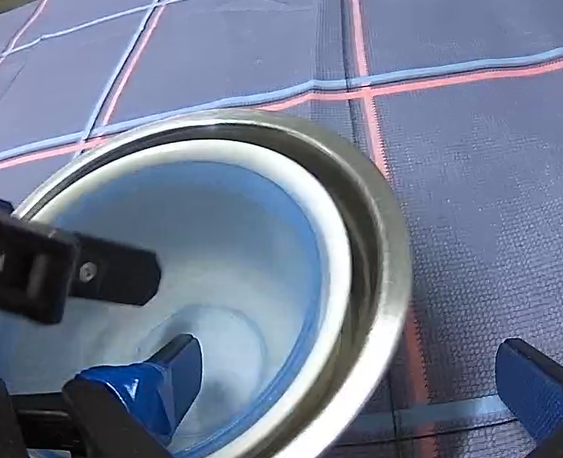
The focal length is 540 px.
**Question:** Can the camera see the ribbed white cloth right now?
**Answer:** no

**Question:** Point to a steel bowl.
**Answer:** <377, 261>

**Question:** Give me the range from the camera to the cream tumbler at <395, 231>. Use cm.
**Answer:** I can't answer that: there isn't a cream tumbler in the photo.

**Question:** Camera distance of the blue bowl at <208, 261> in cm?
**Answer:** 16.4 cm

